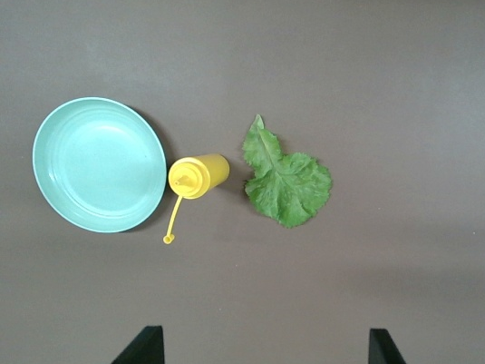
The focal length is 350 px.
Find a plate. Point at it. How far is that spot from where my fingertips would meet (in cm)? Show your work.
Where the fingertips would meet: at (269, 336), depth ≈ 16.4 cm
Plate: at (100, 166), depth ≈ 53.2 cm
Ahead = object depth − fingertip depth = 53.2 − 16.4 = 36.8 cm
Right of the fingertips ≈ -28.2 cm
Down from the fingertips ≈ -12.4 cm
Distance = √(ahead² + right² + down²) = √(36.8² + (-28.2)² + (-12.4)²) = 48.0 cm
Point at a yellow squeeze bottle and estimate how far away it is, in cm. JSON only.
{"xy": [194, 175], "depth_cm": 38.8}
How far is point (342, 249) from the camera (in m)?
0.557
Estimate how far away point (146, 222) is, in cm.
55.5
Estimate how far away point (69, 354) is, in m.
0.608
